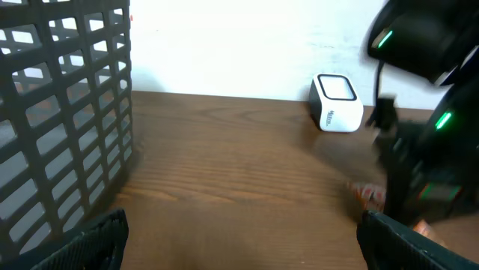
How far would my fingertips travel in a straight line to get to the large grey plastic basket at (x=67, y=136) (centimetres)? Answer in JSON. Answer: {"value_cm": 16.8}
